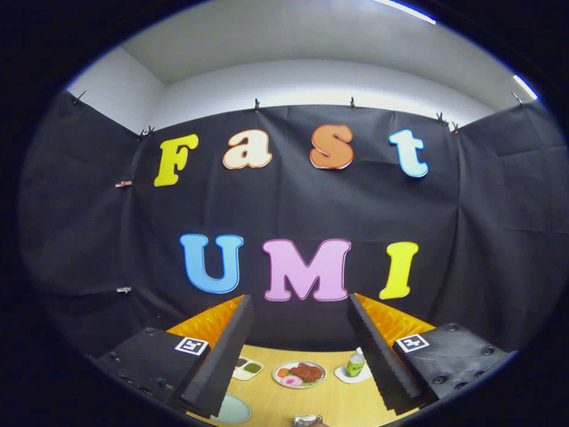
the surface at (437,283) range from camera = 24.2 inches
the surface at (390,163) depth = 28.1 inches
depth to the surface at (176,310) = 31.8 inches
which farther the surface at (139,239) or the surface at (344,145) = the surface at (139,239)
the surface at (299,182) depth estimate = 30.4 inches
